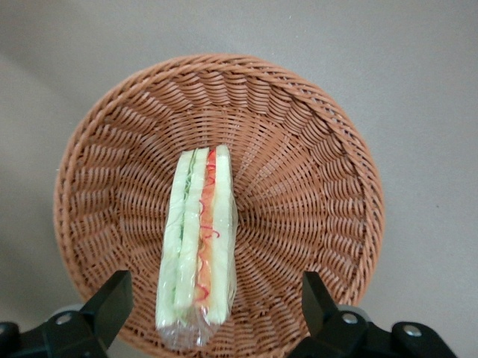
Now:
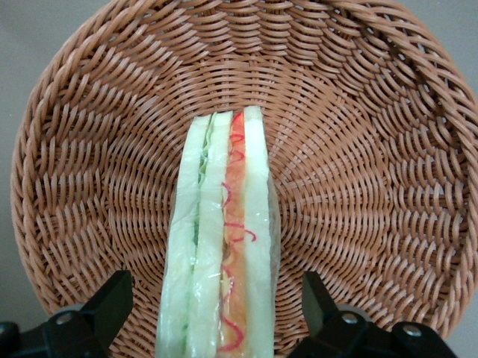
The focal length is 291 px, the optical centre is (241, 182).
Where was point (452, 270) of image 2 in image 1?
[359, 258]
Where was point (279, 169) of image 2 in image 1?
[244, 187]
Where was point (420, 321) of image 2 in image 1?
[340, 293]
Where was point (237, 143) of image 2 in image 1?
[211, 171]
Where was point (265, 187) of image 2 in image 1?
[227, 203]
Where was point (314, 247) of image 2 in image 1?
[270, 243]
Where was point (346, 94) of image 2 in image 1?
[290, 134]
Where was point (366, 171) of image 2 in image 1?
[306, 188]
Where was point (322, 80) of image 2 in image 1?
[273, 124]
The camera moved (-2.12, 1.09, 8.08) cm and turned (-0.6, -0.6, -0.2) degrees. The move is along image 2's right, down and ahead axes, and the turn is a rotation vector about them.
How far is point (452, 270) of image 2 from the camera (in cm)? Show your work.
Match in image 1: (359, 258)
Lens distortion: small
Corrected for the turn = (359, 258) rotated by (0.6, 0.6, 0.2) degrees = (362, 255)
Shift in x = 362 - 452 = -90 px
Pixels from centre = 362 - 241 = 121 px
Depth = (focal length · move right - pixels from centre · move ahead) / shift = (291 · (-2.12) - 121 · 8.08) / (-90) = (-616.92 - 977.68) / (-90) = -1594.6 / (-90) = 17.7 cm
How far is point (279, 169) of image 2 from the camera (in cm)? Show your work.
Match in image 1: (244, 187)
Lens distortion: small
Corrected for the turn = (244, 187) rotated by (0.6, 0.6, 0.2) degrees = (247, 184)
Shift in x = 247 - 279 = -32 px
Pixels from centre = 247 - 241 = 6 px
Depth = (focal length · move right - pixels from centre · move ahead) / shift = (291 · (-2.12) - 6 · 8.08) / (-32) = (-616.92 - 48.48) / (-32) = -665.4 / (-32) = 20.8 cm
